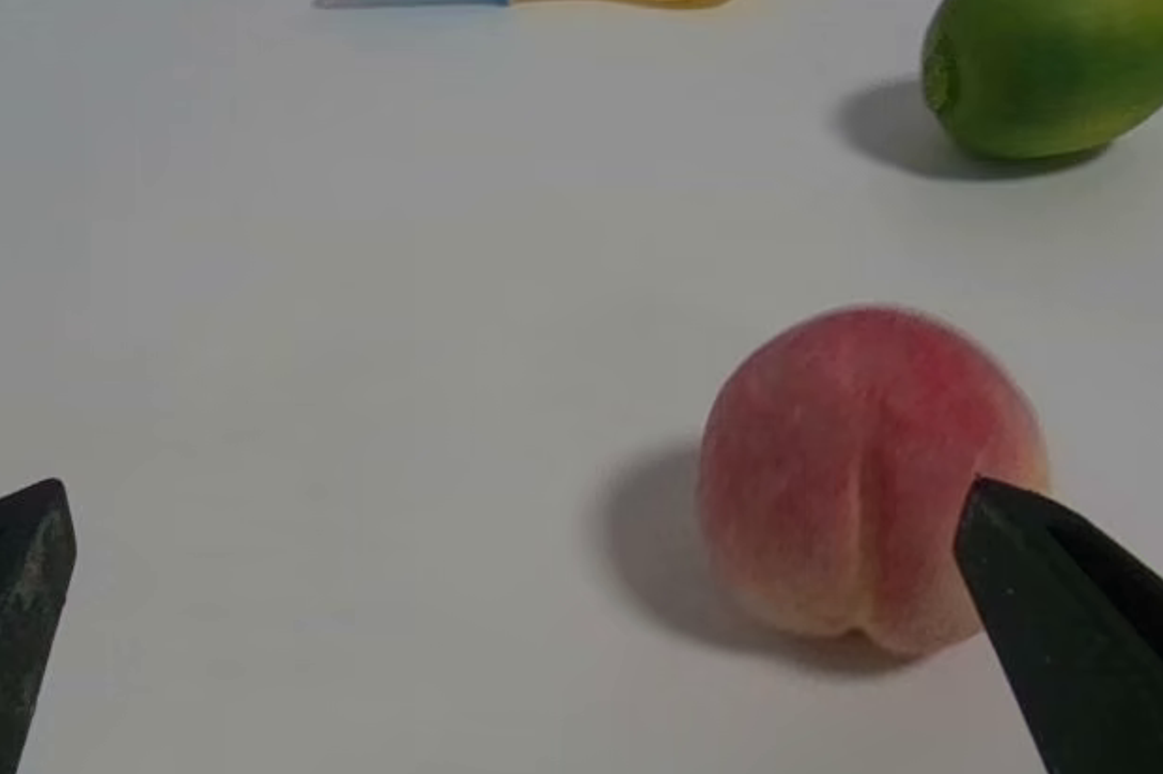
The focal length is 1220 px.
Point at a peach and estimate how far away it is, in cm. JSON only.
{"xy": [861, 468], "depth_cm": 23.5}
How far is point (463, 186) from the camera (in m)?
0.414
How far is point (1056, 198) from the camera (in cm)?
38.0
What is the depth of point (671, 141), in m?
0.422
